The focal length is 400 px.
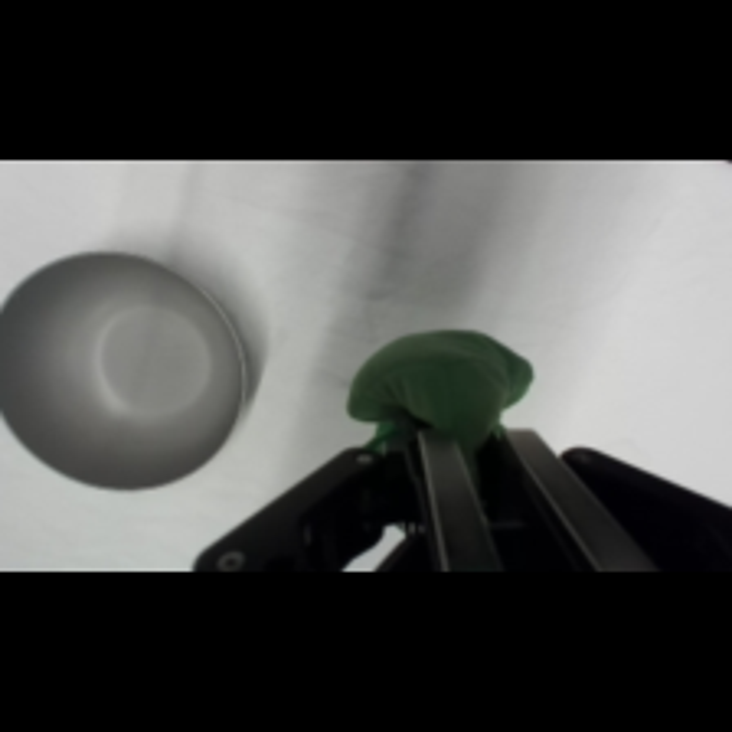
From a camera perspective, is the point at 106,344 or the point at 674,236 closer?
the point at 106,344

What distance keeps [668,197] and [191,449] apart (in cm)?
48.1

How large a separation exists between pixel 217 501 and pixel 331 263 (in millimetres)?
248

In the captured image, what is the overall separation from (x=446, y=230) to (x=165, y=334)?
0.261m

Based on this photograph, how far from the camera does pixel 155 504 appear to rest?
0.370 meters

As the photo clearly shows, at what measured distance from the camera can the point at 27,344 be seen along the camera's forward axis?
0.294 metres

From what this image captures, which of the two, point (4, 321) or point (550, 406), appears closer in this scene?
point (4, 321)

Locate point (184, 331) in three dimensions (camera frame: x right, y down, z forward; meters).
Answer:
(-0.158, -0.034, 0.341)

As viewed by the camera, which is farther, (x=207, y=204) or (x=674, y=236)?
(x=674, y=236)

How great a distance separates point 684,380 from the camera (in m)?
0.401

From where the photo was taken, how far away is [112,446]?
0.335 m

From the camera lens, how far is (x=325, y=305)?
0.350 m

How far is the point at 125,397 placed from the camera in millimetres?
347

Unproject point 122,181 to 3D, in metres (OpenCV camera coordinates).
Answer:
(-0.195, -0.152, 0.315)

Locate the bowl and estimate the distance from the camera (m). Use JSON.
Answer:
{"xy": [122, 393], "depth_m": 0.346}

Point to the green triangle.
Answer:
(442, 383)

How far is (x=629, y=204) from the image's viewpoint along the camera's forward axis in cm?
36.0

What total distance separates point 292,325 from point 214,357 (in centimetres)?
7.5

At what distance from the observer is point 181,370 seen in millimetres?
348
